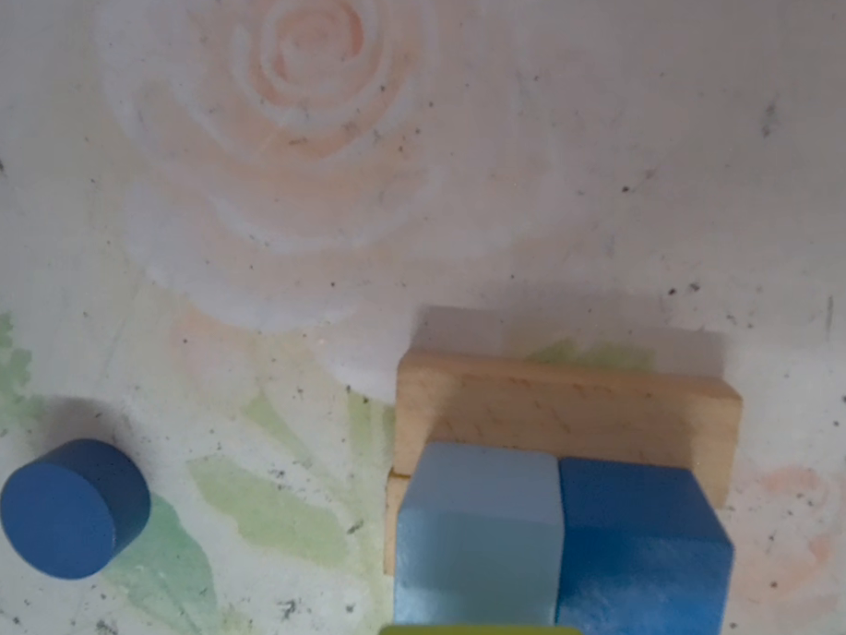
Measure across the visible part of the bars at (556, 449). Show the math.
Physical span: about 7.4 cm
Opposite edges: (395, 439), (732, 461)
Apparent span = sqrt((732 - 395)^2 + (461 - 439)^2) = 338 px
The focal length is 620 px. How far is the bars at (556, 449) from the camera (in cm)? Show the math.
Depth = focal length * physical span / apparent span = 620 * 7.4 / 338 = 13.6 cm
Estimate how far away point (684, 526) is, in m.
0.11
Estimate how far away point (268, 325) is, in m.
0.15
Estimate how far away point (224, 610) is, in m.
0.17
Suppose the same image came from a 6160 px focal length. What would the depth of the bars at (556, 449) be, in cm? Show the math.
Depth = focal length * physical span / apparent span = 6160 * 7.4 / 338 = 134.9 cm
